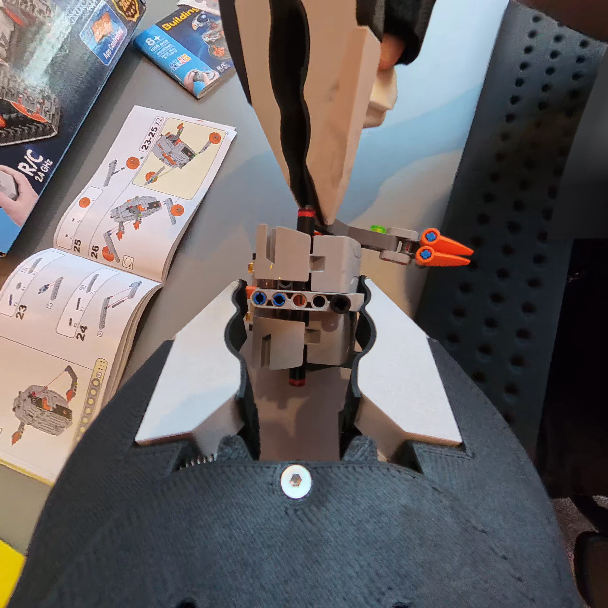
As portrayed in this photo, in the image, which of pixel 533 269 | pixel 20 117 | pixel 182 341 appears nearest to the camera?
pixel 182 341

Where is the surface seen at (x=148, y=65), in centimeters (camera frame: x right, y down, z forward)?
(-18.5, -28.5, 30.4)

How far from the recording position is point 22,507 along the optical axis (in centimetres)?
20.5

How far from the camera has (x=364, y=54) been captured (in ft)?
0.281

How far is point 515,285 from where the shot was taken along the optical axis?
0.662 feet

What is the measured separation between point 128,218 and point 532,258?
1.184 feet

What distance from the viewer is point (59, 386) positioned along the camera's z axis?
214 millimetres

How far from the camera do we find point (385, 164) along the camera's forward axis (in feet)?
0.840

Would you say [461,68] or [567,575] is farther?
[461,68]

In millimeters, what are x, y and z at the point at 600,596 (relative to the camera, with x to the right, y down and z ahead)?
(280, 276, 241)

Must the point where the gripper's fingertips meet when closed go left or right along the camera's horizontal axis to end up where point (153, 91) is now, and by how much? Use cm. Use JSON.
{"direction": "left", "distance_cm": 17.3}

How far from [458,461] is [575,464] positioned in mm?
385

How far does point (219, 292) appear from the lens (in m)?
0.236

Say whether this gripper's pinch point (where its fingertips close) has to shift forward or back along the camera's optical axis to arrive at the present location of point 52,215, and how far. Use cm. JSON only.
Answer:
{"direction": "forward", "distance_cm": 11.2}

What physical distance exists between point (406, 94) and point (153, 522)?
0.374 meters

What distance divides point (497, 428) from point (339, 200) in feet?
0.323

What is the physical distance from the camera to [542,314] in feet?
0.642

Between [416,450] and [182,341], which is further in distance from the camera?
[182,341]

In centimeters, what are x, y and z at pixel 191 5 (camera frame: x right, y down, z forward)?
(-14.0, -37.1, 31.8)

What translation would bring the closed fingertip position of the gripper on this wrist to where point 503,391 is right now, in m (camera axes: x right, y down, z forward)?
(0.145, 0.078, 0.032)

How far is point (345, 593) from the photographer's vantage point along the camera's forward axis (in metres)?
0.038

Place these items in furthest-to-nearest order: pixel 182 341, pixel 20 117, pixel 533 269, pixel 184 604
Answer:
pixel 20 117 > pixel 533 269 > pixel 182 341 > pixel 184 604

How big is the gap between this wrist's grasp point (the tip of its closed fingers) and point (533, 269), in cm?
19.1

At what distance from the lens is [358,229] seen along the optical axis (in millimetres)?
127

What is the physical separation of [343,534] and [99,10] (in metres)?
0.450

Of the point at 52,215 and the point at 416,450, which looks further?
the point at 52,215

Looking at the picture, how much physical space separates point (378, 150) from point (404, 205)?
0.067 m
